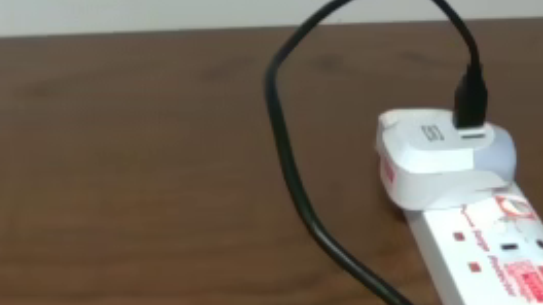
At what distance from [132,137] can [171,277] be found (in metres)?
0.14

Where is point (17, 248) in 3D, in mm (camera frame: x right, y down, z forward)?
(-135, 51, 366)

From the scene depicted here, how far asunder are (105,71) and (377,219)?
275 mm

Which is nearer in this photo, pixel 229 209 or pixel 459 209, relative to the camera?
pixel 459 209

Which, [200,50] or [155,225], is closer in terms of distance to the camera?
[155,225]

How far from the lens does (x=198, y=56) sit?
22.12 inches

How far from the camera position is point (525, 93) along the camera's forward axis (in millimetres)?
500

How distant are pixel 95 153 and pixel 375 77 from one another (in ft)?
0.73

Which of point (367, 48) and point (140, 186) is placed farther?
point (367, 48)

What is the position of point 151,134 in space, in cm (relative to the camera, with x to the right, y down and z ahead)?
(-8.1, -1.2, 46.0)

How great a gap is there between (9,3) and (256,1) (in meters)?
0.21

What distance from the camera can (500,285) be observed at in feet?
0.98

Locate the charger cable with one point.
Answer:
(303, 202)

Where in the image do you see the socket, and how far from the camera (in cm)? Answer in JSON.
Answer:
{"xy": [517, 281], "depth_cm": 29.7}

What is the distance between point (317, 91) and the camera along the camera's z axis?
506 millimetres

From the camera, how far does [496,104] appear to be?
485 millimetres

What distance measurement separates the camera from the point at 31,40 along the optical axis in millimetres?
598

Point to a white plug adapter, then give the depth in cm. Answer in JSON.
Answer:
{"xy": [441, 155], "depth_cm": 34.0}

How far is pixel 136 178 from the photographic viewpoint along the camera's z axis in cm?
41.6

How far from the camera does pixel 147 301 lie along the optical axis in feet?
1.08
